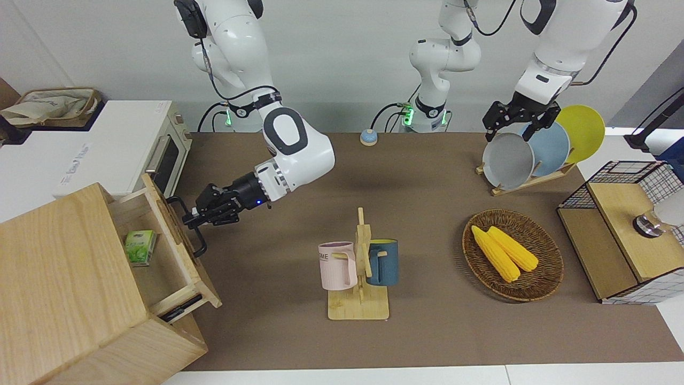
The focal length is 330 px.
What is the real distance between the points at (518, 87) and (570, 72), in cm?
8.8
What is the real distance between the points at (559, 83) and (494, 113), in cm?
13.7
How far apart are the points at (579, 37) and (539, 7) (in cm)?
9.6
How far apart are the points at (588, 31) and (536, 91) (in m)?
0.109
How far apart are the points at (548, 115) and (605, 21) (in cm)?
23.6
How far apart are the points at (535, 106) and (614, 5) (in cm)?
19.8
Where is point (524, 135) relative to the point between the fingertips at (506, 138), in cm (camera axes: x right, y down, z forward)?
4.3, -0.6, -0.1
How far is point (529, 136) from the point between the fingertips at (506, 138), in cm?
4.9
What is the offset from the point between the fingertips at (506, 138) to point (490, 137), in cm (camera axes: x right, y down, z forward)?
-4.7, 0.2, -2.2
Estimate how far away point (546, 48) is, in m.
0.585
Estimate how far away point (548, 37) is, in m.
0.577
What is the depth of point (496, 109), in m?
0.703
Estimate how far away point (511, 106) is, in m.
0.703
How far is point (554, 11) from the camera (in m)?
0.563
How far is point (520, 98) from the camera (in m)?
0.671
